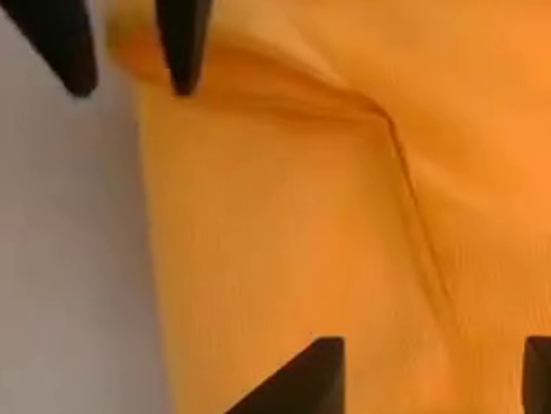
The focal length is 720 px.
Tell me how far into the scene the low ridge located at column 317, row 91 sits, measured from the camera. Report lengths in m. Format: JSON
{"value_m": 0.236}
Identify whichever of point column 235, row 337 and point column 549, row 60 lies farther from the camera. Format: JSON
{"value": "point column 549, row 60"}
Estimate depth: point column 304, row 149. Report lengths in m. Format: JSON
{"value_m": 0.238}
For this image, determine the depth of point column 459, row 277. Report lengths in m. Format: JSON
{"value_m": 0.227}
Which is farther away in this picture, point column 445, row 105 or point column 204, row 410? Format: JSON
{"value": "point column 445, row 105"}
